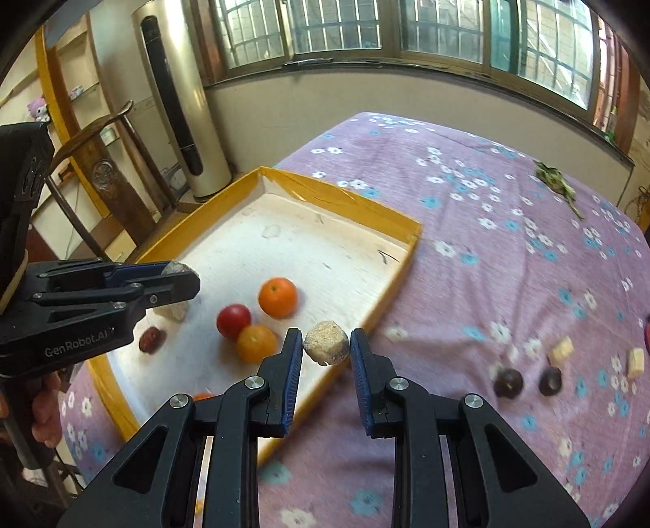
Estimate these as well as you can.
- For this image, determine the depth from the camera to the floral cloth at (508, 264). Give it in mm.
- ~227 mm
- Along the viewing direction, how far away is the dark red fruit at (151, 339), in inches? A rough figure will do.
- ~8 in
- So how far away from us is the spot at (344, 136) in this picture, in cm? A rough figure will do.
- ~46 cm
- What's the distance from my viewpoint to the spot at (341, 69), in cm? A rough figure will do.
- ~97 cm
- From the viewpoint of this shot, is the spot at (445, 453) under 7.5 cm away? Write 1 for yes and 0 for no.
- 0
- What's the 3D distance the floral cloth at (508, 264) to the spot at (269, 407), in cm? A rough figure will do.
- ~28 cm
